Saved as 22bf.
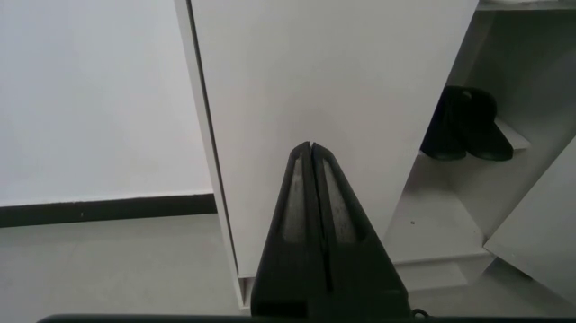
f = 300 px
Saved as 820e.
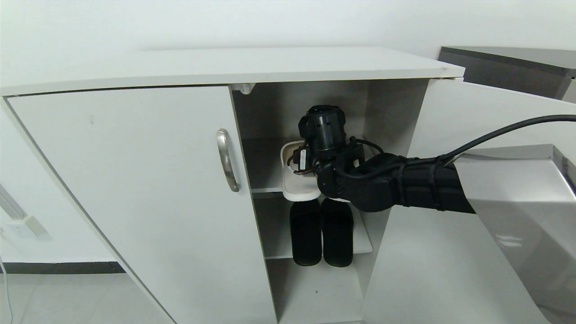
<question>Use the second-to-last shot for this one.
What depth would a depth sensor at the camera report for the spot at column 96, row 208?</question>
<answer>Looks like 28.9 inches.</answer>
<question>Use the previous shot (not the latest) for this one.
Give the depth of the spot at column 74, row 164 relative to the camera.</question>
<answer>25.7 inches.</answer>
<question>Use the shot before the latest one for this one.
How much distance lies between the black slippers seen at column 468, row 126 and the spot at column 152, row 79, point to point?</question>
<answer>I get 22.0 inches.</answer>
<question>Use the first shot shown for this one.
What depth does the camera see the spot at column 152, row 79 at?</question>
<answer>About 21.4 inches.</answer>
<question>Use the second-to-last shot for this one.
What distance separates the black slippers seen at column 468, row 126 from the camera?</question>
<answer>Its depth is about 18.9 inches.</answer>
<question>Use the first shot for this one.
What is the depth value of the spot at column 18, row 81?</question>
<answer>It's roughly 20.6 inches from the lens.</answer>
